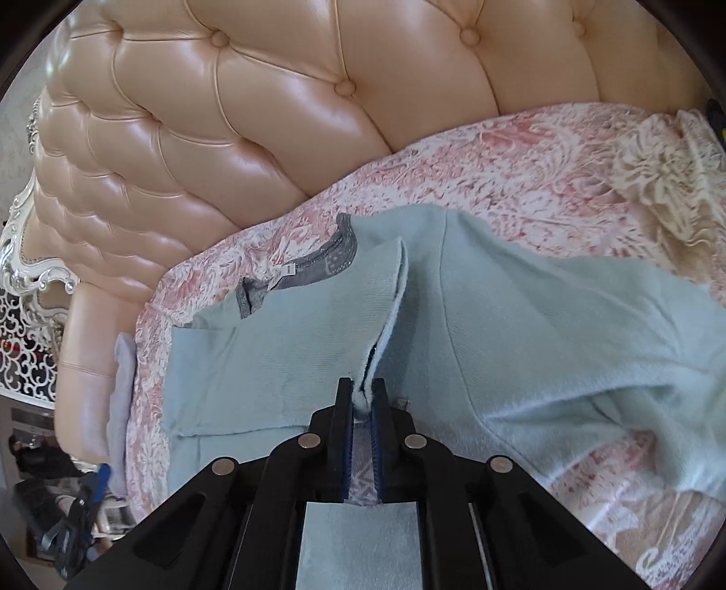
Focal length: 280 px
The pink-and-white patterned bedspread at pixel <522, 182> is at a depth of 15 cm.
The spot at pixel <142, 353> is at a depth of 42 cm.
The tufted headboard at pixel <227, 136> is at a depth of 25 cm.
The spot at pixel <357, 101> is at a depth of 23 cm.
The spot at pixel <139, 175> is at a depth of 28 cm.
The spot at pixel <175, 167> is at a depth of 28 cm.
